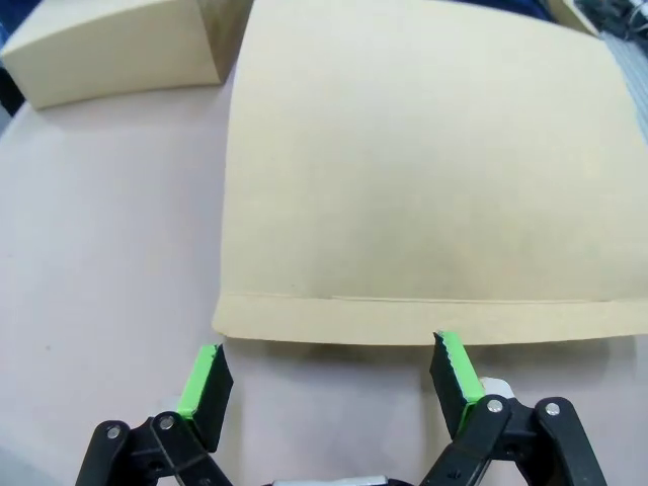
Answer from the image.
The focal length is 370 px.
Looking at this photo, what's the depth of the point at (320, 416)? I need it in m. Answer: 0.157 meters
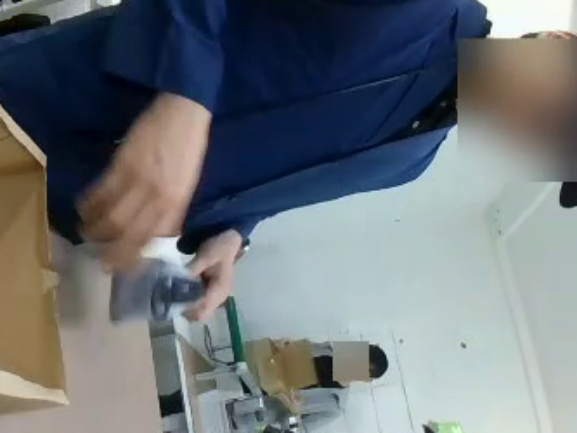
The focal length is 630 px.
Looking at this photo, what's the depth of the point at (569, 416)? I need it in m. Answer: 3.023 meters
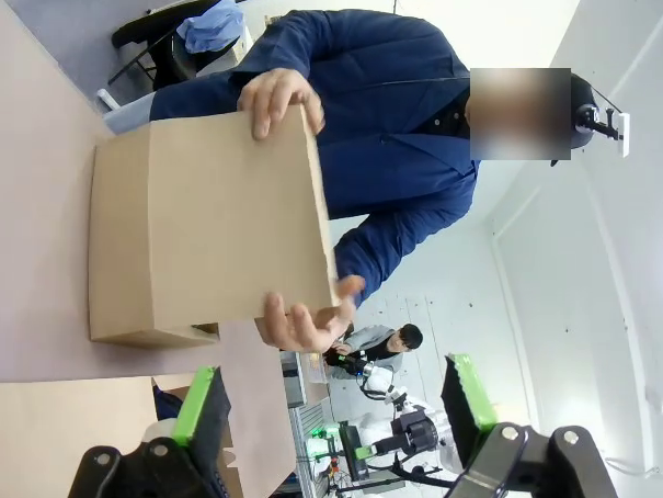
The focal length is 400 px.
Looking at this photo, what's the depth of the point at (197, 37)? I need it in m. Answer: 1.437 meters
